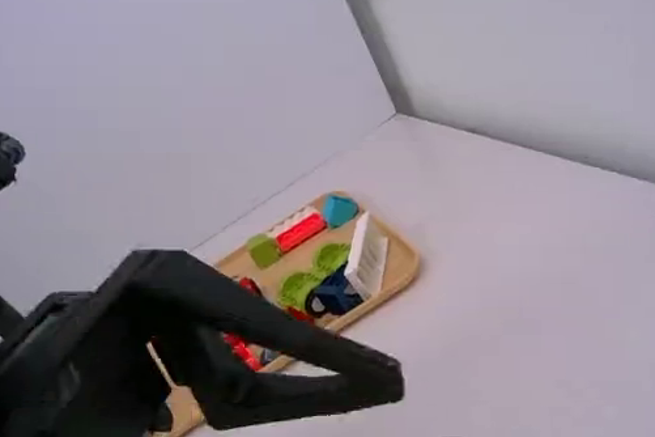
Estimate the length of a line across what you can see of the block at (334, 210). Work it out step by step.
Physical size ≈ 4.1 cm
Endpoints: (323, 217), (353, 200)
Size in pixels = sqrt((353 - 323)^2 + (217 - 200)^2) = 34 px
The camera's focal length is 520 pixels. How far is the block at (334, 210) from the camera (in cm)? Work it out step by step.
Distance = focal length * physical size / size in pixels = 520 * 4.1 / 34 = 62.7 cm
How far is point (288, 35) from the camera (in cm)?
73.2
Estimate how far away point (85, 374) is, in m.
0.134
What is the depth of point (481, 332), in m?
0.393
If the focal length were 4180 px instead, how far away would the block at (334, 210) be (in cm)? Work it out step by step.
Distance = focal length * physical size / size in pixels = 4180 * 4.1 / 34 = 504.1 cm
